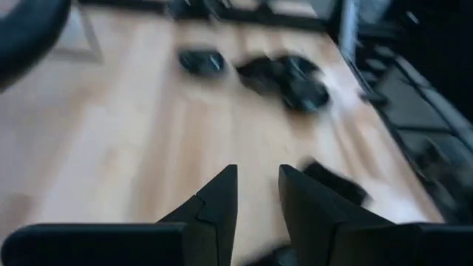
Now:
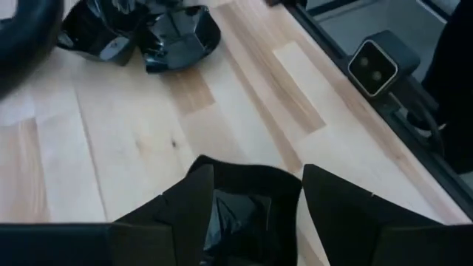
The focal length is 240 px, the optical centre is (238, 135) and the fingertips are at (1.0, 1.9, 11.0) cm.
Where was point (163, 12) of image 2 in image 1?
[303, 81]
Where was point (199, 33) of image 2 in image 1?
[318, 98]
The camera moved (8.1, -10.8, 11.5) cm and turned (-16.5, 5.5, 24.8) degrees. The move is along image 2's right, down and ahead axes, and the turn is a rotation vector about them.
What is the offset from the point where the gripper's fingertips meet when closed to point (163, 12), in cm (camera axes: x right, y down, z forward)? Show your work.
In image 1: (303, 81)
Lens distortion: small
With the camera's turn undone = (303, 81) rotated by (16.5, -5.5, -24.8) degrees = (239, -16)
Shift in x = 239 - 163 = 76 px
Pixels from centre = 239 - 238 = 1 px
Depth = (focal length * move right - pixels from centre * move ahead) / shift = (240 * 8.1 - 1 * 11.5) / 76 = (1944 - 11.5) / 76 = 1932.5 / 76 = 25.4 cm
Right of the camera = (x - centre x) * depth / focal length = (163 - 238) * 25.4 / 240 = -7.9 cm
Down from the camera = (y - centre y) * depth / focal length = (12 - 135) * 25.4 / 240 = -13.0 cm
From the fingertips = (right, down, depth) - fingertips = (-7.9, -13.0, 25.4) - (1.0, 1.9, 11.0) = (-8.9, -14.9, 14.4) cm
Would the fingertips close on that exact spot? no
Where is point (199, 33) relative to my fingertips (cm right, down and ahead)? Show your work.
In image 1: (318, 98)
Lens distortion: small
With the camera's turn undone = (318, 98) rotated by (16.5, -5.5, -24.8) degrees = (261, -3)
Shift in x = 261 - 199 = 62 px
Pixels from centre = 261 - 238 = 23 px
Depth = (focal length * move right - pixels from centre * move ahead) / shift = (240 * 8.1 - 23 * 11.5) / 62 = (1944 - 264.5) / 62 = 1679.5 / 62 = 27.1 cm
Right of the camera = (x - centre x) * depth / focal length = (199 - 238) * 27.1 / 240 = -4.4 cm
Down from the camera = (y - centre y) * depth / focal length = (33 - 135) * 27.1 / 240 = -11.5 cm
From the fingertips = (right, down, depth) - fingertips = (-4.4, -11.5, 27.1) - (1.0, 1.9, 11.0) = (-5.4, -13.4, 16.1) cm
Would the fingertips close on that exact spot? no
